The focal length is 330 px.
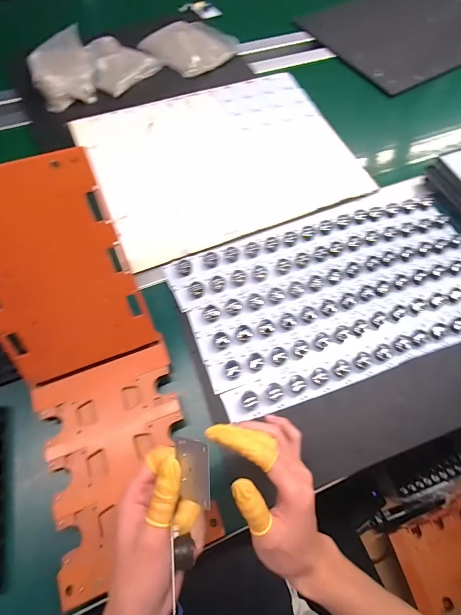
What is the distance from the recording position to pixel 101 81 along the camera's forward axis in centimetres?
68.1

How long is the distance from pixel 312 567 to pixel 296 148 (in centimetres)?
64.7

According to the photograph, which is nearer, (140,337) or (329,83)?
(140,337)

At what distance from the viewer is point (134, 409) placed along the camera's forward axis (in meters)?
0.41

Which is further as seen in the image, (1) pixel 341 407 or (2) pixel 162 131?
(2) pixel 162 131

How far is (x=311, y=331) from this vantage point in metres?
0.49

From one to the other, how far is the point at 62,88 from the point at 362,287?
682mm

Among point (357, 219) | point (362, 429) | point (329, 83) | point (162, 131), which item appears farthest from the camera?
point (329, 83)

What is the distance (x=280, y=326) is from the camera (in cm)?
48.7

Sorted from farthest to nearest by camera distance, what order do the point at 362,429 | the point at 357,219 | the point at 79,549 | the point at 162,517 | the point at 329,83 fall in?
the point at 329,83 → the point at 357,219 → the point at 362,429 → the point at 79,549 → the point at 162,517

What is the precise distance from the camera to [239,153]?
2.085ft

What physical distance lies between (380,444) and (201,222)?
0.43 meters

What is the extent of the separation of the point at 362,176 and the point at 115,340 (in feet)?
1.73

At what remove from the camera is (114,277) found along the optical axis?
15.27 inches

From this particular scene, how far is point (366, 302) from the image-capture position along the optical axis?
0.51 m

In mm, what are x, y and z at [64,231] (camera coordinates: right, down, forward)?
(-174, -80, 350)

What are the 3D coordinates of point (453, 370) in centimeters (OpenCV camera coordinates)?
(31.7, 9.0, 47.3)

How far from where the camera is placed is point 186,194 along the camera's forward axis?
1.942 ft

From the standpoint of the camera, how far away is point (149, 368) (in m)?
0.43

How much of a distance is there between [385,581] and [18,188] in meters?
1.06

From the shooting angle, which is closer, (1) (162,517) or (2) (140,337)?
(1) (162,517)

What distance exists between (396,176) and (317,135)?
17.1 centimetres

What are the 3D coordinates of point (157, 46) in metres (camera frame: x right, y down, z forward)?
(-0.162, -0.582, 0.741)
